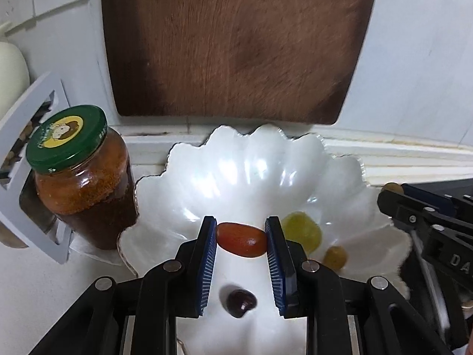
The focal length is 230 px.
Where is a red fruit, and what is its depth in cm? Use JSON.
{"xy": [242, 240], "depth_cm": 11.5}
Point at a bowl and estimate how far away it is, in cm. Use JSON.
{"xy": [244, 179], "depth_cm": 29.5}
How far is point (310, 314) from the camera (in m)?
0.061
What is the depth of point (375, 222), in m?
0.232
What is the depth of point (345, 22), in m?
0.180
